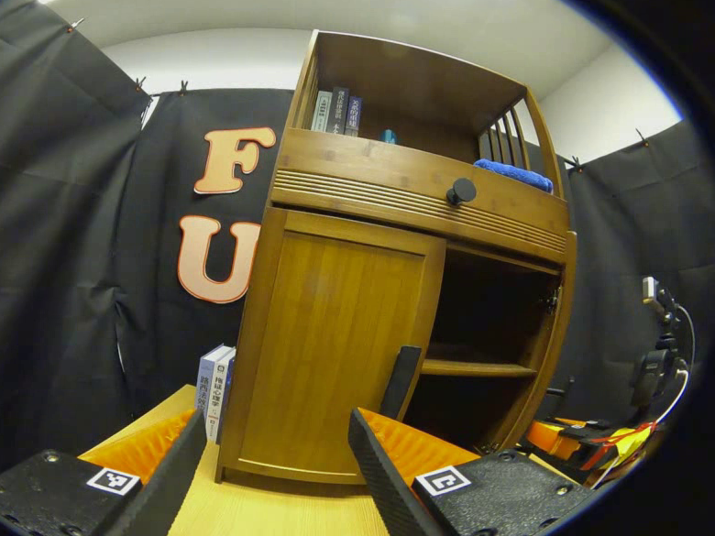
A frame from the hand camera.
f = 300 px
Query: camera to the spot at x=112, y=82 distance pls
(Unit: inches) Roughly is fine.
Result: 22 in
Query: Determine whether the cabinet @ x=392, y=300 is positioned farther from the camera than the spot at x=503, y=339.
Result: Nope
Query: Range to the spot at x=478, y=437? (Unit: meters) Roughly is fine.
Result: 0.54 m
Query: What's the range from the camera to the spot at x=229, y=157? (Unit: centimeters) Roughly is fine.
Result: 90 cm
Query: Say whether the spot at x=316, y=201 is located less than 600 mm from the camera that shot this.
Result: Yep
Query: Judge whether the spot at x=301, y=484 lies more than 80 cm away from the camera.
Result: Nope
